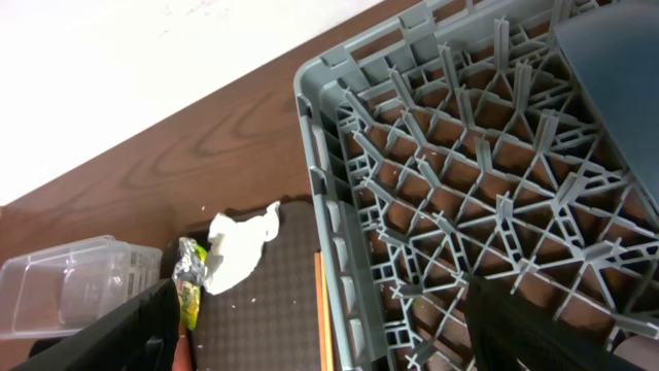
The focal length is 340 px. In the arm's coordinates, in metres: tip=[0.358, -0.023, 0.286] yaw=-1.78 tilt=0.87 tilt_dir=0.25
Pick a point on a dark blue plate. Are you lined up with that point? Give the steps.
Dark blue plate: at (618, 52)
Where the gripper would land if it went straight down: (457, 300)
Gap right in the image: about 0.112 m
Gap up in the image: about 0.118 m
Image right, in the arm's axes = (cos(yaw), sin(yaw)) = (cos(-1.78), sin(-1.78)) = (-0.208, -0.978)
Image up, in the arm's axes = (-sin(yaw), cos(yaw)) = (0.978, -0.208)
Move = gap right * image right + gap up * image up = 0.112 * (-0.208, -0.978) + 0.118 * (0.978, -0.208) = (0.092, -0.134) m
Target = tip + move = (0.358, -0.023) + (0.092, -0.134) = (0.450, -0.157) m
Distance to move = sqrt(0.092^2 + (-0.134)^2) = 0.163 m
Lined up (within 0.02 m)? 0.163 >= 0.02, so no
